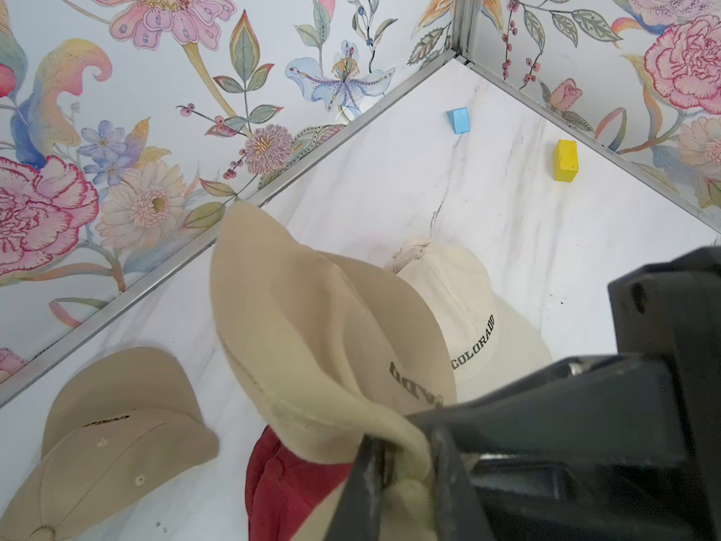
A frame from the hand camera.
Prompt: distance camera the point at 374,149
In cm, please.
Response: 63.1 cm

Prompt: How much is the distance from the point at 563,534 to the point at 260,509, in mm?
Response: 319 mm

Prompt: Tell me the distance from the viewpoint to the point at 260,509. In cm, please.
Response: 34.2 cm

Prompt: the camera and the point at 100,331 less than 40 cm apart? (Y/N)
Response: N

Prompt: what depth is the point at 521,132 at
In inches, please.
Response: 23.9 in

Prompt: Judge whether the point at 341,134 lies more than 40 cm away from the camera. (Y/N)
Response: Y

